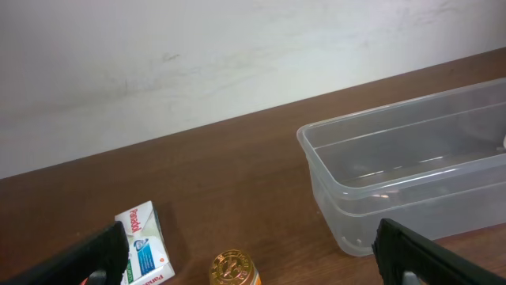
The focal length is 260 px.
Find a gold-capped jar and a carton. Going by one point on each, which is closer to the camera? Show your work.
Gold-capped jar: at (232, 270), depth ≈ 21.8 cm
Carton: at (150, 270), depth ≈ 26.5 cm
Depths: 21.8 < 26.5
Answer: gold-capped jar
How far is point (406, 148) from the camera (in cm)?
33.9
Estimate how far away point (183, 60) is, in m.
0.56
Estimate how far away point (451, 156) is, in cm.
35.3
